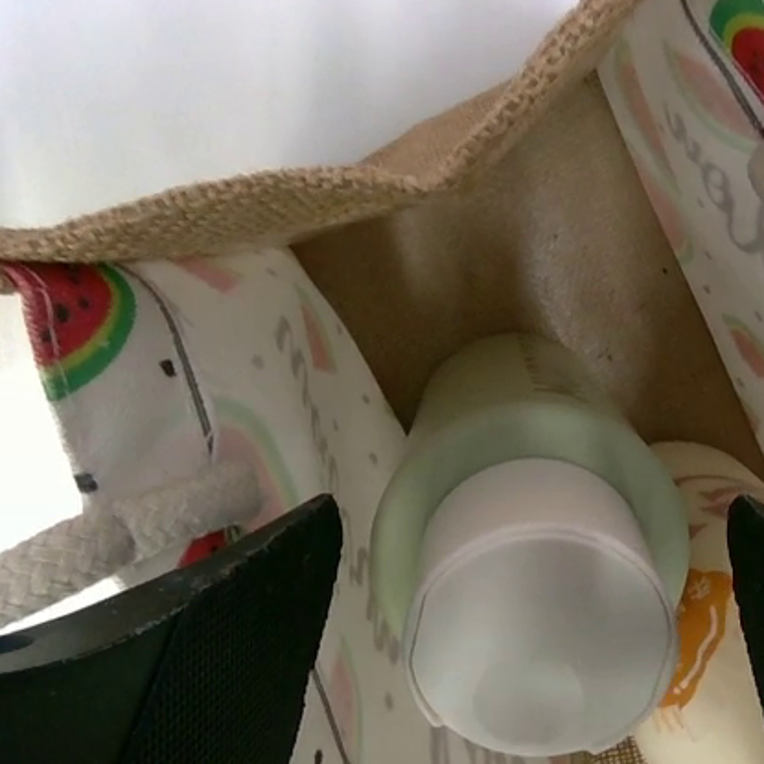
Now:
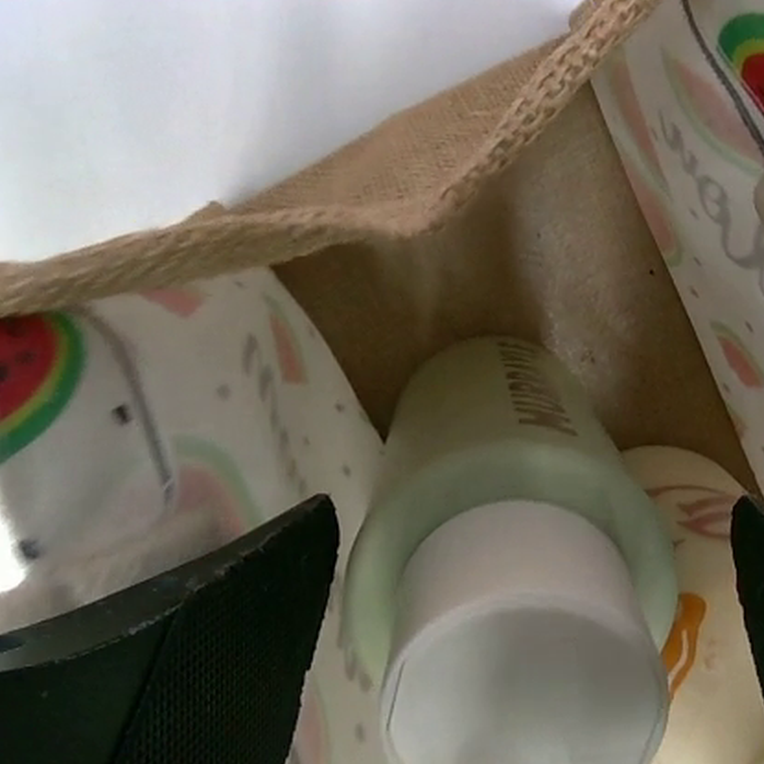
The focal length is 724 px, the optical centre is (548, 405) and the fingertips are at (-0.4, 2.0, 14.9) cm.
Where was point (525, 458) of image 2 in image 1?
[539, 419]
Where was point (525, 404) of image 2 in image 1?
[541, 378]
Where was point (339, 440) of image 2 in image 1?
[366, 429]
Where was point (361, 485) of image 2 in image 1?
[386, 468]
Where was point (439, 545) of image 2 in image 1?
[457, 503]
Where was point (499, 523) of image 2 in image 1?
[517, 476]
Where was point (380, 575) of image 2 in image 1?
[404, 534]
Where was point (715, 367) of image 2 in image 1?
[729, 363]
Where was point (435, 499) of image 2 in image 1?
[455, 459]
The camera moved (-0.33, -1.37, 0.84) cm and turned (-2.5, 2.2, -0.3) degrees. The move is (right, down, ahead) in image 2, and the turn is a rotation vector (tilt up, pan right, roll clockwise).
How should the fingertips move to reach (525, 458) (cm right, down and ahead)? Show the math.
In image 1: (539, 419)
Lens distortion: small
Corrected for the turn = (539, 419) rotated by (2.5, -2.2, 0.3) degrees = (511, 387)
Shift in y = 387 − 458 = -71 px
Pixels from centre = 387 − 405 = -18 px
Depth = (focal length × move down − pixels from centre × move ahead) ÷ shift = (724 × (-1.37) − (-18) × 0.84) ÷ (-71) = (-991.88 − (-15.12)) ÷ (-71) = -976.76 ÷ (-71) = 13.8 cm
Right of the camera = (x − centre x) × depth ÷ focal length = (525 − 548) × 13.8 ÷ 724 = -0.4 cm
Down from the camera = (y − centre y) × depth ÷ focal length = (458 − 405) × 13.8 ÷ 724 = 1.0 cm
From the fingertips = (right, down, depth) − fingertips = (-0.4, 1.0, 13.8) − (-0.4, 2.0, 14.9) = (0.0, -1.0, -1.1) cm
Is that point where the fingertips would close? maybe
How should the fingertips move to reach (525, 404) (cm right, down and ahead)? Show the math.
In image 1: (541, 378)
Lens distortion: small
Corrected for the turn = (541, 378) rotated by (2.5, -2.2, 0.3) degrees = (513, 346)
Shift in y = 346 − 404 = -58 px
Pixels from centre = 346 − 405 = -59 px
Depth = (focal length × move down − pixels from centre × move ahead) ÷ shift = (724 × (-1.37) − (-59) × 0.84) ÷ (-58) = (-991.88 − (-49.56)) ÷ (-58) = -942.32 ÷ (-58) = 16.2 cm
Right of the camera = (x − centre x) × depth ÷ focal length = (525 − 548) × 16.2 ÷ 724 = -0.5 cm
Down from the camera = (y − centre y) × depth ÷ focal length = (404 − 405) × 16.2 ÷ 724 = 0.0 cm
From the fingertips = (right, down, depth) − fingertips = (-0.5, 0.0, 16.2) − (-0.4, 2.0, 14.9) = (-0.1, -2.0, 1.3) cm
Is that point where the fingertips would close? no
